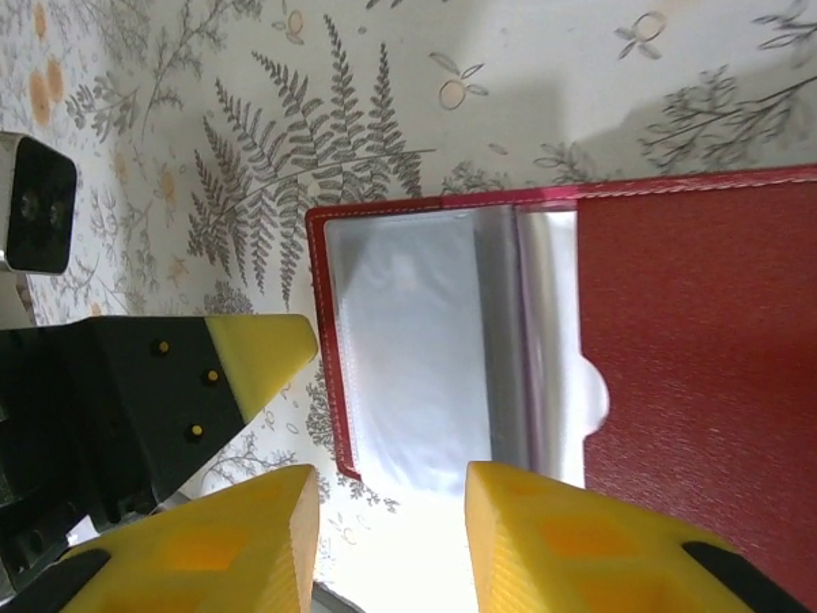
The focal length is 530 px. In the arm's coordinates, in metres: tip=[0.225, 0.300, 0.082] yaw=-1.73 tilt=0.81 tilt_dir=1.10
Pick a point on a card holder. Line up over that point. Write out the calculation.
Card holder: at (465, 367)
Going straight down, the gripper lands at: (562, 384)
Error right in the picture ~ -0.024 m
Error up in the picture ~ 0.001 m
Picture right, in the arm's axes = (cos(yaw), sin(yaw)) = (cos(-1.73), sin(-1.73)) = (-0.159, -0.987)
Picture up, in the arm's axes = (-sin(yaw), cos(yaw)) = (0.987, -0.159)
Move = error right * picture right + error up * picture up = -0.024 * (-0.159, -0.987) + 0.001 * (0.987, -0.159) = (0.005, 0.024) m
Goal = tip + move = (0.225, 0.300) + (0.005, 0.024) = (0.230, 0.324) m
Distance to move = sqrt(0.005**2 + 0.024**2) = 0.025 m
Lined up to begin with (within 0.02 m)? 0.025 >= 0.02, so no
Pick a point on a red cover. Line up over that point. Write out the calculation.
Red cover: at (698, 267)
Going straight down, the gripper lands at: (562, 384)
Error right in the picture ~ 0.029 m
Error up in the picture ~ 0.034 m
Picture right, in the arm's axes = (cos(yaw), sin(yaw)) = (cos(-1.73), sin(-1.73)) = (-0.159, -0.987)
Picture up, in the arm's axes = (-sin(yaw), cos(yaw)) = (0.987, -0.159)
Move = error right * picture right + error up * picture up = 0.029 * (-0.159, -0.987) + 0.034 * (0.987, -0.159) = (0.029, -0.034) m
Goal = tip + move = (0.225, 0.300) + (0.029, -0.034) = (0.254, 0.266) m
Distance to move = sqrt(0.029**2 + (-0.034)**2) = 0.045 m
Lined up to begin with (within 0.02 m)? 0.045 >= 0.02, so no
